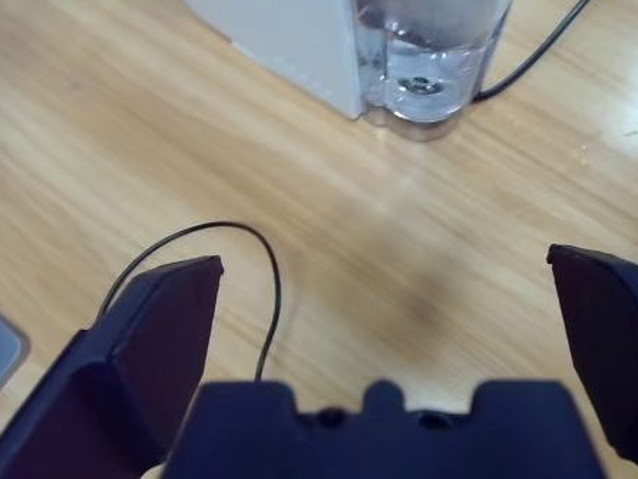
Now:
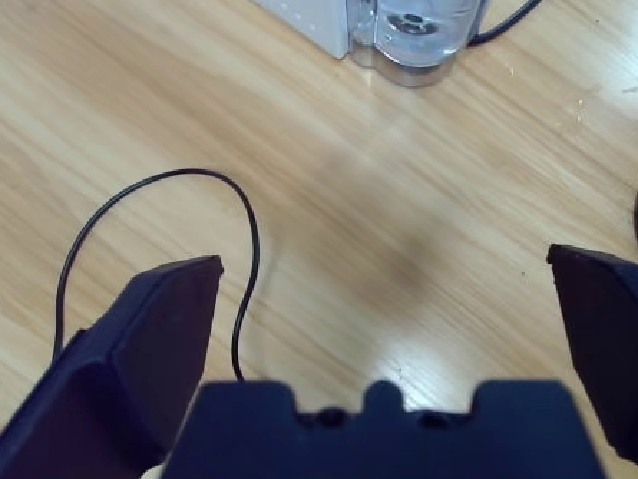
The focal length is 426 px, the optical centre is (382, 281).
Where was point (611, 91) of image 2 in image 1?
[613, 135]
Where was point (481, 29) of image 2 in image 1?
[483, 86]
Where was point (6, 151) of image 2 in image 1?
[49, 211]
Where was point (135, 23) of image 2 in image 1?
[170, 96]
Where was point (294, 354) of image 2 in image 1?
[314, 398]
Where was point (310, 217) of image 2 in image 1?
[329, 263]
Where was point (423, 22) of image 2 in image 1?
[430, 82]
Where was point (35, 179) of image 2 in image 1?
[74, 236]
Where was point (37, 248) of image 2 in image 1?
[73, 300]
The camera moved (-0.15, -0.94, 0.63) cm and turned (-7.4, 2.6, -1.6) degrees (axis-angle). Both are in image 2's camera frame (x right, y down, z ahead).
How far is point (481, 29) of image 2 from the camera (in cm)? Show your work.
In image 1: (483, 86)
Lens distortion: small
With the camera's turn undone = (483, 86) rotated by (7.4, -2.6, 1.6) degrees = (476, 20)
Parallax in y = 20 − 29 = -9 px, too small to triangulate
Depth ≈ 31.2 cm
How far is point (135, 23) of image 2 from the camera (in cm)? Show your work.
In image 1: (170, 96)
Lens distortion: small
With the camera's turn undone = (170, 96) rotated by (7.4, -2.6, 1.6) degrees = (136, 14)
Parallax in y = 14 − 23 = -9 px, too small to triangulate
Depth ≈ 30.2 cm
